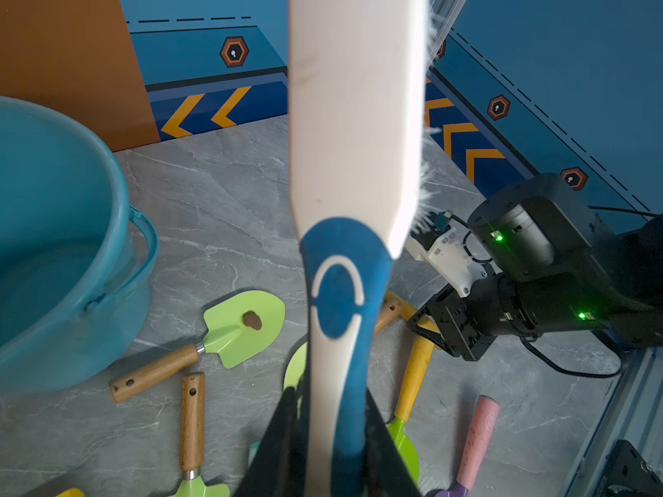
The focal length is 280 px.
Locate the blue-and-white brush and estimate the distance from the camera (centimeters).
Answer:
[353, 128], 5.4 centimeters

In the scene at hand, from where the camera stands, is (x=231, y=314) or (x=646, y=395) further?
(x=646, y=395)

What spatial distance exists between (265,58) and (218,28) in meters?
0.089

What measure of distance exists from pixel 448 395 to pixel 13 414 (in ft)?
1.590

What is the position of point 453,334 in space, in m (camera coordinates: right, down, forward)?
(0.132, 0.087, 0.305)

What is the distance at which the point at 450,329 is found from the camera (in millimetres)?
305

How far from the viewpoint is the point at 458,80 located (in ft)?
2.076

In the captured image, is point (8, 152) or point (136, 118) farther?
point (136, 118)

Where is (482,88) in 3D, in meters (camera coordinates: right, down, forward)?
(0.327, -0.326, 0.602)

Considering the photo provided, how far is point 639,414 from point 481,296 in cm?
44.8

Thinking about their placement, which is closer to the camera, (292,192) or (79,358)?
(292,192)

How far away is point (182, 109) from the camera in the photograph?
0.440m

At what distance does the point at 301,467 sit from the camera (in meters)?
0.068

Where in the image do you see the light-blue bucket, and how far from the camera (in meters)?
(26, 236), 0.297 meters

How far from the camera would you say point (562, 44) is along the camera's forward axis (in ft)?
1.587

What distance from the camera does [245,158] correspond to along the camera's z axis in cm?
47.4

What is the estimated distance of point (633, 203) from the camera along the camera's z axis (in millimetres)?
488

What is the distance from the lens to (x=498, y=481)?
0.362 metres

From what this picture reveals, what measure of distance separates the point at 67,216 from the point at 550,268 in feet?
1.531
